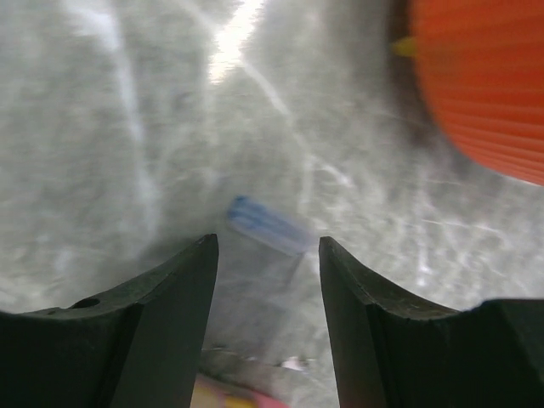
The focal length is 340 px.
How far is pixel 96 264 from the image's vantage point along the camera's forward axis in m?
0.141

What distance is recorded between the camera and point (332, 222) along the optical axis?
6.62 inches

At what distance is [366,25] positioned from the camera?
5.48 inches

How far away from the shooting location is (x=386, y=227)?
179mm

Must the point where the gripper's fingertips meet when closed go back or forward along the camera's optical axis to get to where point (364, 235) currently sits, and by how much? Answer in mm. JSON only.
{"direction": "forward", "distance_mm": 27}

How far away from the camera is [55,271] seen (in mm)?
137

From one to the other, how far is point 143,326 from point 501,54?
0.381ft

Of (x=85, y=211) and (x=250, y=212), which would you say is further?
(x=250, y=212)

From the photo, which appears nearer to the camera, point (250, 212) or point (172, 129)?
point (172, 129)

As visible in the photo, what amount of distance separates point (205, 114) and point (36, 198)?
72mm

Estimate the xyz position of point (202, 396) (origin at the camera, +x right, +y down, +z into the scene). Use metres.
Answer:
(-0.034, 0.087, 0.148)

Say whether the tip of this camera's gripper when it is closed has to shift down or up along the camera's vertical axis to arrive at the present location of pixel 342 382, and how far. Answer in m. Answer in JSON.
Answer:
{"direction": "down", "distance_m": 0.033}

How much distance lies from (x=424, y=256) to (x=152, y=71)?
170 mm

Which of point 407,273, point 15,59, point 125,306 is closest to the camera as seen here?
point 125,306

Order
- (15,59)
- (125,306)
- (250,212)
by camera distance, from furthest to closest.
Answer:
(250,212)
(15,59)
(125,306)

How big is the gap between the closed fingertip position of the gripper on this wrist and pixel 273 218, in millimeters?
14

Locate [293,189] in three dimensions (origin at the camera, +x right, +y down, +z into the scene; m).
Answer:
(0.007, -0.006, 0.156)

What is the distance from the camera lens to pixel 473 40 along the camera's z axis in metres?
0.099

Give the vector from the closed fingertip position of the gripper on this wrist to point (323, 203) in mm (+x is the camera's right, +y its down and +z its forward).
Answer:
(27, -18, 14)

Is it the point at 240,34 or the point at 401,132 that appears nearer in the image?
the point at 240,34

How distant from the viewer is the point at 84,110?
0.121 meters

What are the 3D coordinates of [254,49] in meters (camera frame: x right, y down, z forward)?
(-0.009, -0.060, 0.130)

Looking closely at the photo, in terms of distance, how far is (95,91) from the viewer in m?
0.120

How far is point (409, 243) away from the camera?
7.40 inches

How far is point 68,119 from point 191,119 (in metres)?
0.044

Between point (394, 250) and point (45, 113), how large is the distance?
0.173 metres

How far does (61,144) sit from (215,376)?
5.40 inches
